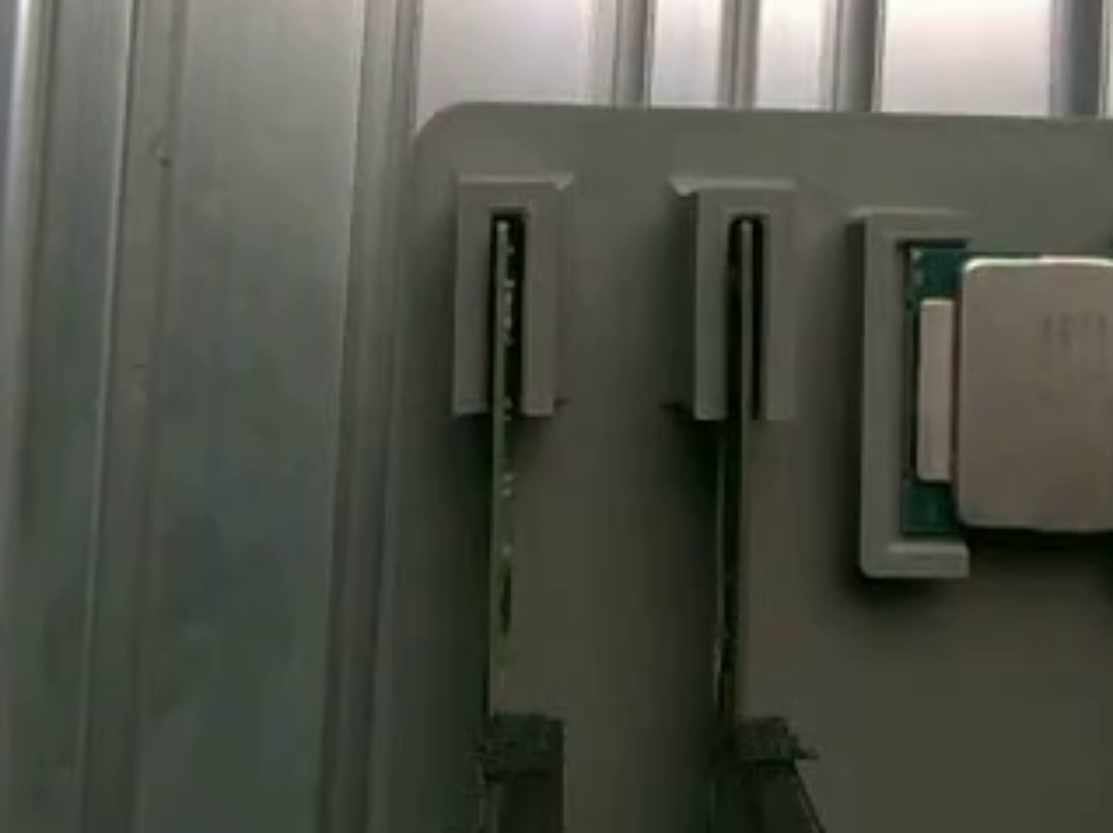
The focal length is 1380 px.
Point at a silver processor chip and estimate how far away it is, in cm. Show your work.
Position in the image: (1076, 344)
Edges: (1072, 260), (1072, 530)
Apparent span = 530 − 260 = 270 px
Actual span ≈ 4.3 cm
Distance = focal length × actual span / apparent span = 1380 × 4.3 / 270 = 22.0 cm
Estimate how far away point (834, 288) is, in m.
0.229
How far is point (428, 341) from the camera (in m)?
0.232
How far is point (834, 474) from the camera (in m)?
0.228
